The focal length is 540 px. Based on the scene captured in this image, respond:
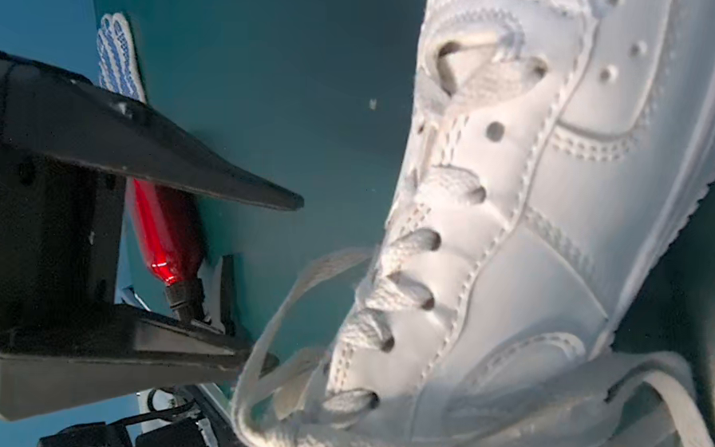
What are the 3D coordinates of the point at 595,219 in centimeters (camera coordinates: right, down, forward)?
(5.3, -0.1, 11.5)

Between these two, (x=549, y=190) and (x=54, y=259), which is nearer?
(x=549, y=190)

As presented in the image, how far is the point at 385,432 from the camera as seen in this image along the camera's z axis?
120 mm

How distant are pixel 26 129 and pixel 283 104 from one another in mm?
183

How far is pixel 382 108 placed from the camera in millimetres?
256

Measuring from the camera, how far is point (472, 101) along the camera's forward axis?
0.111 meters

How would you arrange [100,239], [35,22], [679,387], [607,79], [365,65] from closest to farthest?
[607,79] → [679,387] → [100,239] → [365,65] → [35,22]

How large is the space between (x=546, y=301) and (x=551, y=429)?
0.031 m

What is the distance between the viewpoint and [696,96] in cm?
11.2

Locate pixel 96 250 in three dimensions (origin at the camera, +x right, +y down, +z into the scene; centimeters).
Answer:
(-9.1, 1.0, 20.0)

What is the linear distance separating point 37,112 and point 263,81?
19.7 centimetres

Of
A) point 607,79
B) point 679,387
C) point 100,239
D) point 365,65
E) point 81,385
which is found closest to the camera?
point 607,79

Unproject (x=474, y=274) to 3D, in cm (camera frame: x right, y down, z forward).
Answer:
(2.7, 1.1, 11.8)

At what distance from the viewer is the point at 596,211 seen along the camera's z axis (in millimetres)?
115

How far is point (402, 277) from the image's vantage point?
12.3cm

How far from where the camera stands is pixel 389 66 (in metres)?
0.248

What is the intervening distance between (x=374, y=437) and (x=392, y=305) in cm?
2.8

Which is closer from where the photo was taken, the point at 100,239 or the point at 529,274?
the point at 529,274

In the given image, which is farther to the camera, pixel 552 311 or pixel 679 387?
pixel 679 387

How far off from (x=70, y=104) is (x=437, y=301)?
117 mm

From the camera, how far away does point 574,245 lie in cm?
11.6

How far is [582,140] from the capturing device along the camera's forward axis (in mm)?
109

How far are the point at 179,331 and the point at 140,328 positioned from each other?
0.012 metres
